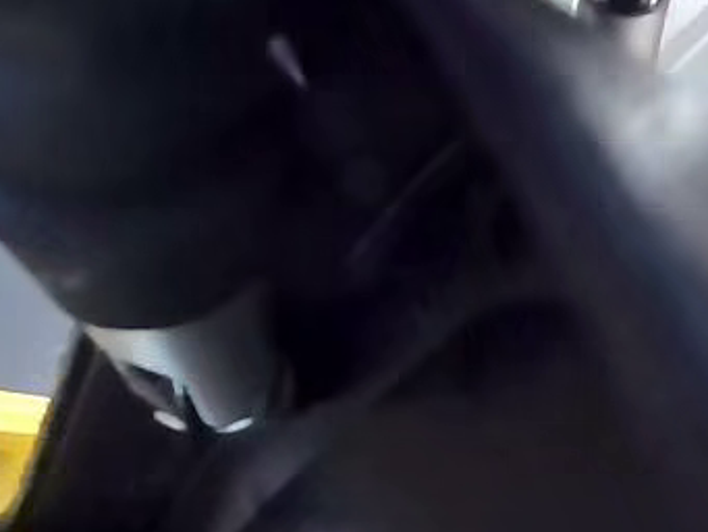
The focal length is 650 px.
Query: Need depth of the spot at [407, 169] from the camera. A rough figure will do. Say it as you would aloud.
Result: Nine centimetres
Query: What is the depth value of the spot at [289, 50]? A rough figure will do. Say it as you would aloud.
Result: Eight centimetres
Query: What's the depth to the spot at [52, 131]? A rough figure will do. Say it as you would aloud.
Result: Seven centimetres
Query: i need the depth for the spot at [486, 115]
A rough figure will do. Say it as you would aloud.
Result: Eight centimetres
